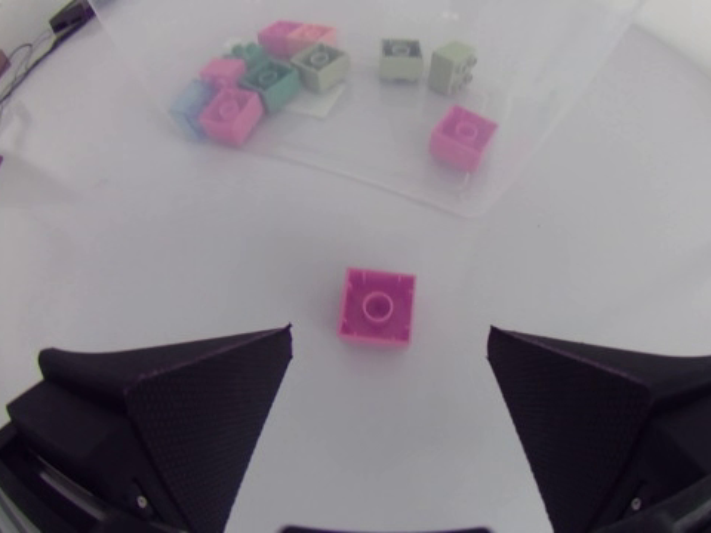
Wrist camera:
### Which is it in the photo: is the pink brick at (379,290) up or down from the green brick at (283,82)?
down

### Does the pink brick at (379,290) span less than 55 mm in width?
yes

